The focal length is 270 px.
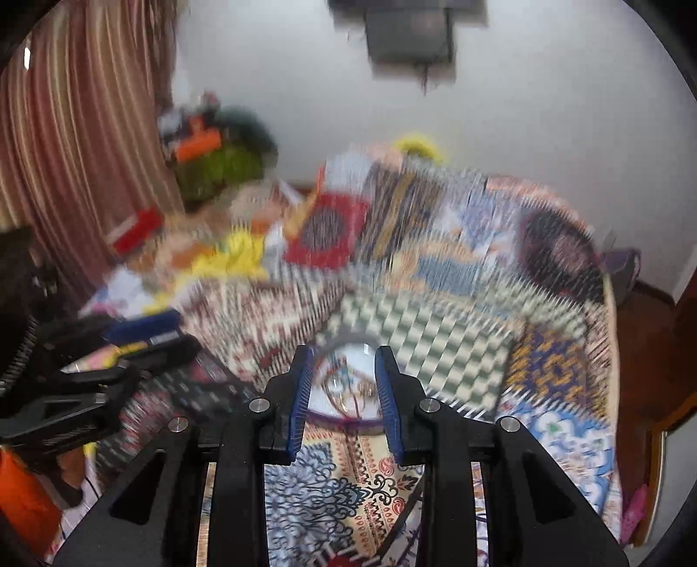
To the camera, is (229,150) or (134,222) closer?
(134,222)

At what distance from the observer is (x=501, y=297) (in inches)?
13.24

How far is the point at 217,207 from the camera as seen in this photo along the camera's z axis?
3.533 feet

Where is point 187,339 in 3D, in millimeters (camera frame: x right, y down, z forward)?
(-91, 30, 141)

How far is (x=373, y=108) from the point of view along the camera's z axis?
1157 mm

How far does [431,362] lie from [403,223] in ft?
1.205

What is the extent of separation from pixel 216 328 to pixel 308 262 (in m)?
0.291

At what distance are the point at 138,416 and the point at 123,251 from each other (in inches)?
41.07

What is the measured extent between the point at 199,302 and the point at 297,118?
1439 millimetres

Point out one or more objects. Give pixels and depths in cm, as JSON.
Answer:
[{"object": "container", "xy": [344, 388], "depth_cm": 22.7}]

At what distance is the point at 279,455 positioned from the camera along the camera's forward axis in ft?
0.204

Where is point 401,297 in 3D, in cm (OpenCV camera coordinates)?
(7.4, 1.1, 32.0)

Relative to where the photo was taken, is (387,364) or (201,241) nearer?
(387,364)

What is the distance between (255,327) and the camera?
0.321 meters

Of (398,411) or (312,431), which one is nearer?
(398,411)

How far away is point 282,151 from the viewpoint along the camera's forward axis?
1.565 m

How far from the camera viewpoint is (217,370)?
271mm

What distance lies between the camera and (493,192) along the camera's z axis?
23.54 inches
